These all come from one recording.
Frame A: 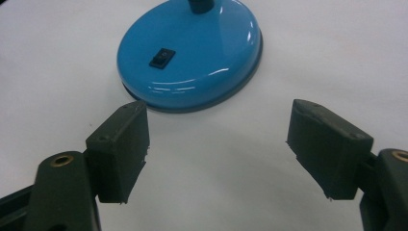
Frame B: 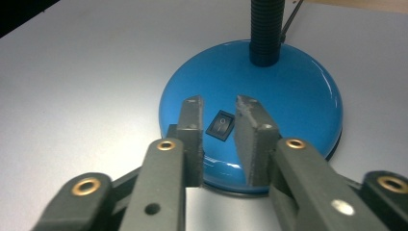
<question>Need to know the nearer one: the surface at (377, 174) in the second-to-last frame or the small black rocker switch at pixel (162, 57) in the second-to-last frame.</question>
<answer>The nearer one is the surface at (377, 174) in the second-to-last frame.</answer>
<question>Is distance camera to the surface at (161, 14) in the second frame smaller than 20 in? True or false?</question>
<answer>true</answer>
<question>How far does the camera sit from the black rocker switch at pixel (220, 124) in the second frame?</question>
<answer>5.7 in.</answer>
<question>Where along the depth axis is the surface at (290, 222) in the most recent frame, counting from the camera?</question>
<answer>The camera is 2.4 in from the surface at (290, 222) in the most recent frame.</answer>
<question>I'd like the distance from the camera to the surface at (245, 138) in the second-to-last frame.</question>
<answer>Depth: 6.1 in.</answer>
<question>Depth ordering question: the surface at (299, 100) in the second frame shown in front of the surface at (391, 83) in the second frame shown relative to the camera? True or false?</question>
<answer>true</answer>
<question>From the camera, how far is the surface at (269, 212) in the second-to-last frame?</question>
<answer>Estimated at 5.0 in.</answer>
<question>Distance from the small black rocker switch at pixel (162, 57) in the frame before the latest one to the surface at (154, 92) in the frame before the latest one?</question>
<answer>~1.3 in</answer>
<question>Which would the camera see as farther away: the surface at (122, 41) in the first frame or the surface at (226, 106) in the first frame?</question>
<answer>The surface at (122, 41) in the first frame is the farther one.</answer>
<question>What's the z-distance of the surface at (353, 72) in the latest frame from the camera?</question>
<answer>Estimated at 7.2 in.</answer>
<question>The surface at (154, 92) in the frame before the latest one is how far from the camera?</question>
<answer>It's about 6.8 in away.</answer>
